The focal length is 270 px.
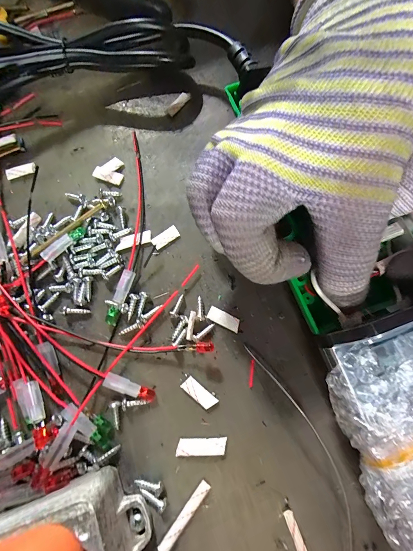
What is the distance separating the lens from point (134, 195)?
0.169 m

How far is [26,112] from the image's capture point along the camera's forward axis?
18.1 cm

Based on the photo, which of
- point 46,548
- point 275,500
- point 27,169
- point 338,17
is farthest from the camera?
point 27,169

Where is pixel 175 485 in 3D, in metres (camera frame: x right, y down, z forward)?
(-0.015, 0.102, 0.131)

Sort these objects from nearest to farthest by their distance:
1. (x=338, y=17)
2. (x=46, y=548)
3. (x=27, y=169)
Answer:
(x=46, y=548), (x=338, y=17), (x=27, y=169)

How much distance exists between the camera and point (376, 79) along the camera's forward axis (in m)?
0.084

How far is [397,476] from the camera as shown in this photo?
10.5 centimetres

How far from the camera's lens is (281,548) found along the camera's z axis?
0.125 m

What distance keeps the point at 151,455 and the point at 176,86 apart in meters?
0.226

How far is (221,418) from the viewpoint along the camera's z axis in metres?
0.138

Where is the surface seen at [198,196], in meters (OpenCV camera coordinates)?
(-0.003, -0.033, 0.111)

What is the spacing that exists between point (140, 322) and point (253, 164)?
0.324 feet

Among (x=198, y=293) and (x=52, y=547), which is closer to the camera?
(x=52, y=547)

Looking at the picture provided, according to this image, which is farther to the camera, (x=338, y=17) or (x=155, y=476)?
(x=155, y=476)

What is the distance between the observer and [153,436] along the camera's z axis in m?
0.137

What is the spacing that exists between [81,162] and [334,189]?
15.5 centimetres

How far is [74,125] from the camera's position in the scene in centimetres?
18.1

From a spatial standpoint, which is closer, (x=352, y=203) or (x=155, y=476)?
(x=352, y=203)

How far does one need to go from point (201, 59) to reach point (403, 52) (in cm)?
14.5

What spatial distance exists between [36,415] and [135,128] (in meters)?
0.175

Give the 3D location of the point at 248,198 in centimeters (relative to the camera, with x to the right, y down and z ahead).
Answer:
(1.5, -2.8, 9.6)

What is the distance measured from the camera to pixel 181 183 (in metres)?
0.172

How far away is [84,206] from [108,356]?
90mm
